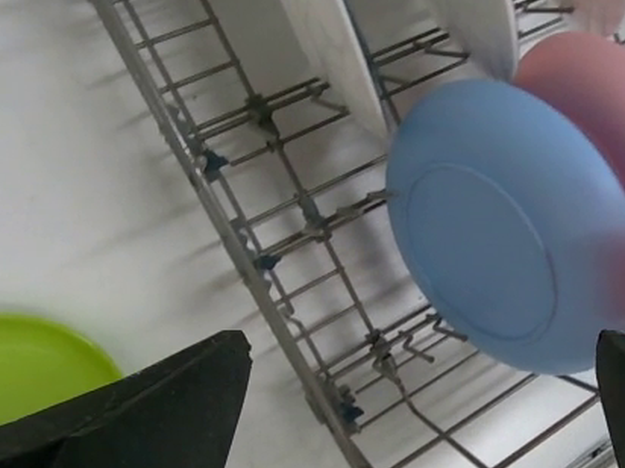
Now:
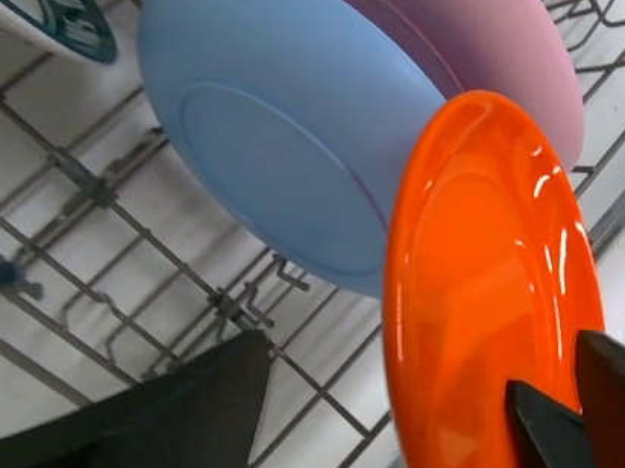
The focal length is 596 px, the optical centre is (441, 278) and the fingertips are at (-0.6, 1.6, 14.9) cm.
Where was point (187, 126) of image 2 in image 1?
[414, 193]
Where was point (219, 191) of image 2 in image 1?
[411, 250]
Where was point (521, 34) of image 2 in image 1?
out of view
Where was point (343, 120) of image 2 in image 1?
[554, 210]
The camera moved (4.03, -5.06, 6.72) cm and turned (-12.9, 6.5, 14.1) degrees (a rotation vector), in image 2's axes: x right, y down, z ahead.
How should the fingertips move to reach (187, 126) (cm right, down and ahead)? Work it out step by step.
In image 1: (414, 193)
Lens distortion: small
Without the rotation = (414, 193) rotated by (12.9, -6.5, -14.1) degrees = (304, 67)
Shift in x = 304 - 187 = 117 px
Pixels from centre = 304 - 441 = -137 px
Depth = (focal length * move right - pixels from centre * move ahead) / shift = (596 * 4.03 - (-137) * 6.72) / 117 = (2401.88 - (-920.64)) / 117 = 3322.52 / 117 = 28.4 cm
Right of the camera = (x - centre x) * depth / focal length = (187 - 441) * 28.4 / 596 = -12.1 cm
Down from the camera = (y - centre y) * depth / focal length = (126 - 278) * 28.4 / 596 = -7.2 cm
From the fingertips = (right, down, depth) - fingertips = (-12.1, -7.2, 28.4) - (-0.6, 1.6, 14.9) = (-11.5, -8.8, 13.5) cm
Would the fingertips close on that exact spot? no
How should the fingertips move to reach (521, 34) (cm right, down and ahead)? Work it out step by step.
In image 1: out of view, so can't triangulate
Depth ~ 22.5 cm
Right of the camera = (x - centre x) * depth / focal length = (521 - 441) * 22.5 / 596 = 3.0 cm
Down from the camera = (y - centre y) * depth / focal length = (34 - 278) * 22.5 / 596 = -9.2 cm
From the fingertips = (right, down, depth) - fingertips = (3.0, -9.2, 22.5) - (-0.6, 1.6, 14.9) = (3.6, -10.8, 7.6) cm
Would the fingertips close on that exact spot? no
